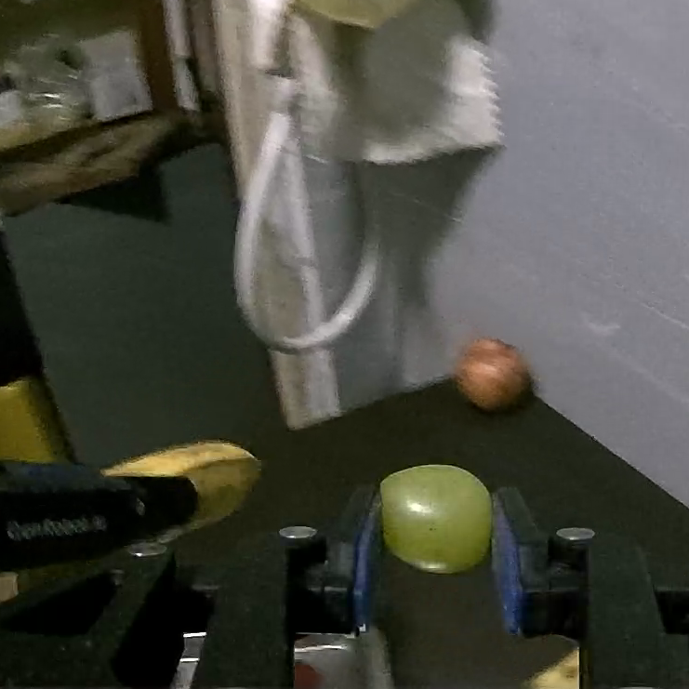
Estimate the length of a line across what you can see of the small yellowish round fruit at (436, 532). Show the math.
True span ≈ 2.2 cm
Endpoints: (436, 465), (436, 572)
Span in pixels = 572 - 465 = 107 px
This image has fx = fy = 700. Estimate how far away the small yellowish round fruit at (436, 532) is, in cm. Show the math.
Depth = focal length × true span / span in pixels = 700 × 2.2 / 107 = 14.4 cm
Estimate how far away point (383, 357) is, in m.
0.96
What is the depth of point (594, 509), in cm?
51.2
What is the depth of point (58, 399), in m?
1.13
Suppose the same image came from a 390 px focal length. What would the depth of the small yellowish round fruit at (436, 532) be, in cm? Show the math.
Depth = focal length × true span / span in pixels = 390 × 2.2 / 107 = 8.0 cm
